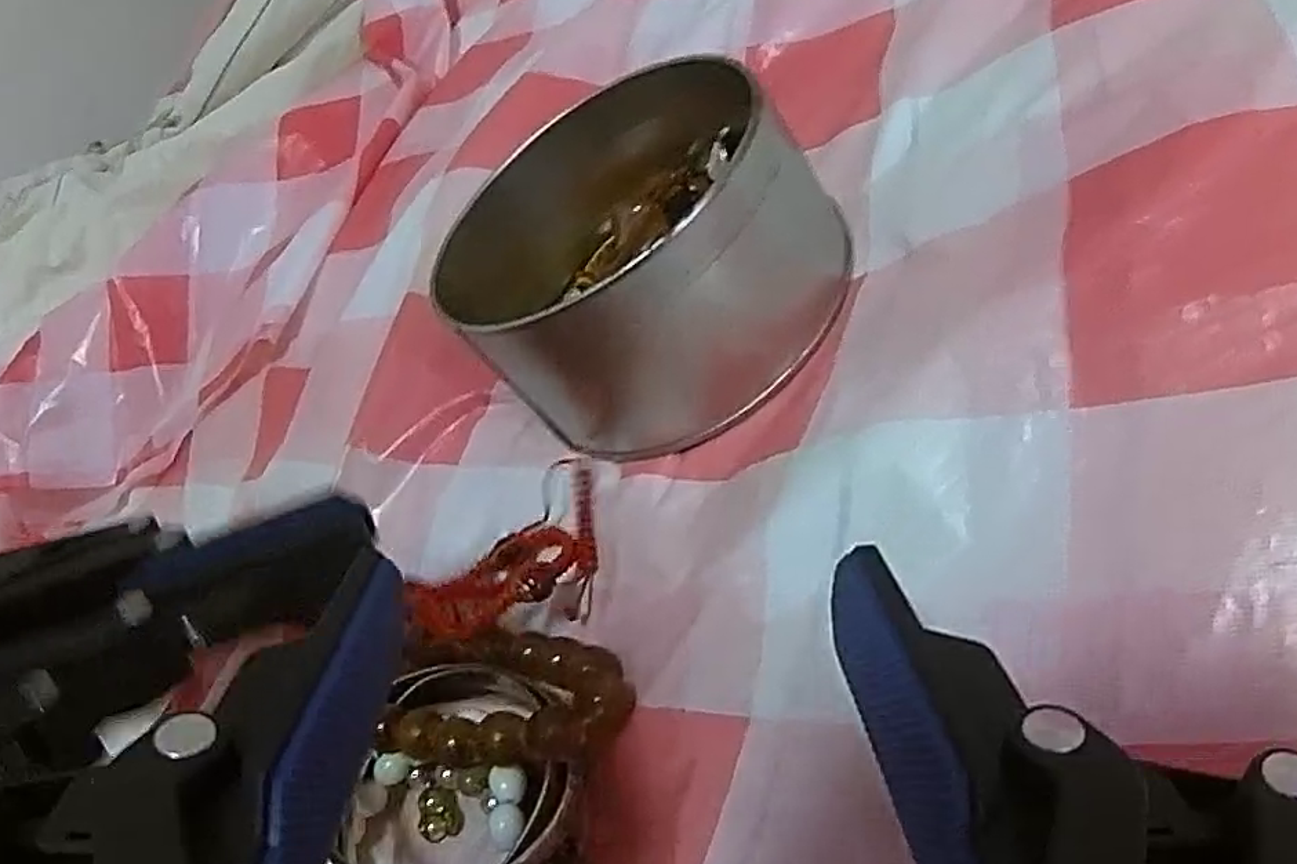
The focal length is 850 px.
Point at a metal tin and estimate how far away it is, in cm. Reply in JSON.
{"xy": [686, 338], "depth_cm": 18.2}
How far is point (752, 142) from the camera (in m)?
0.176
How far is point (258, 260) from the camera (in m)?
0.463
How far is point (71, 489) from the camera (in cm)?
42.6
